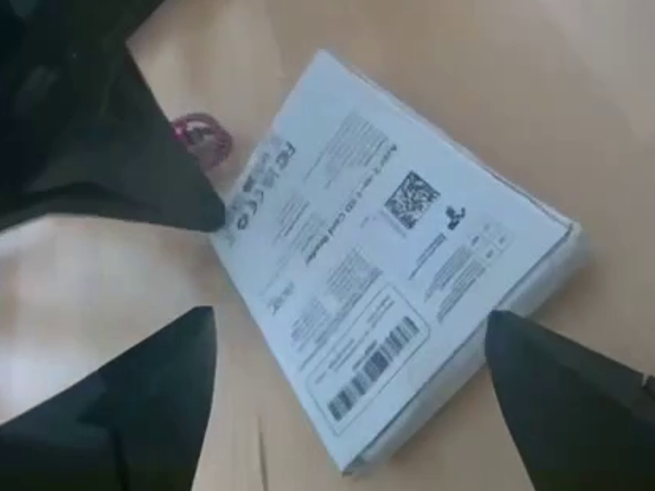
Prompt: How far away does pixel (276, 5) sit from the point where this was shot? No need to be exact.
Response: 24 cm

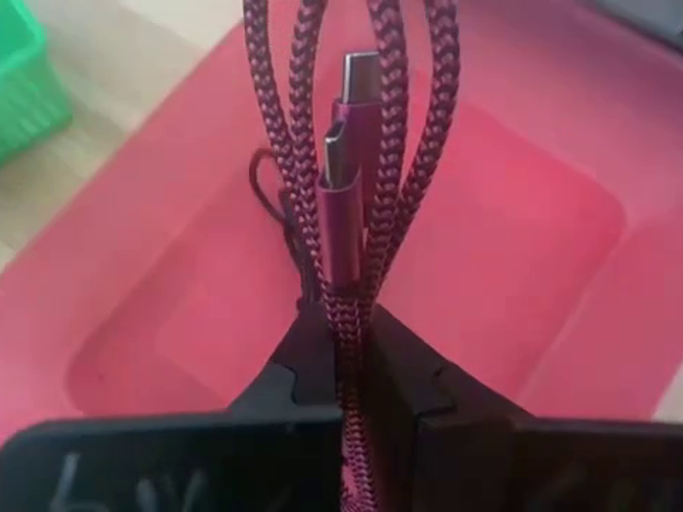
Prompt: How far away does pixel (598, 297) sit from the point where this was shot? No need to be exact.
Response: 22 cm

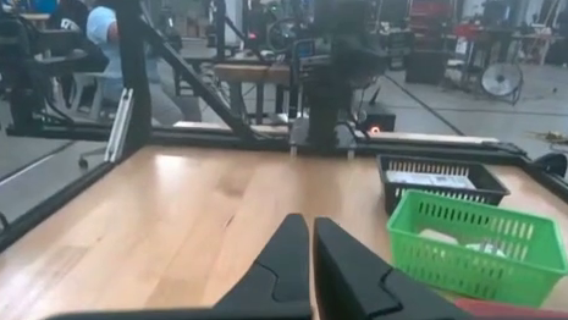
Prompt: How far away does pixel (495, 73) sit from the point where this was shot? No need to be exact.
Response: 464 cm

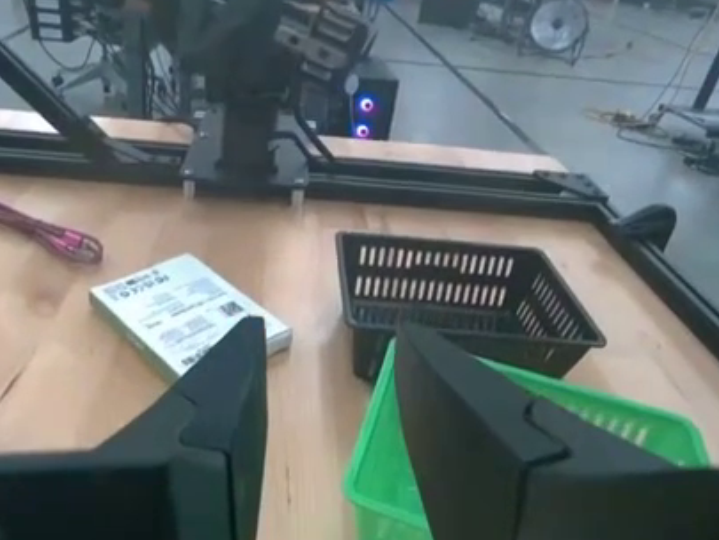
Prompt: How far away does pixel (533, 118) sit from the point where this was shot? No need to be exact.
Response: 392 cm

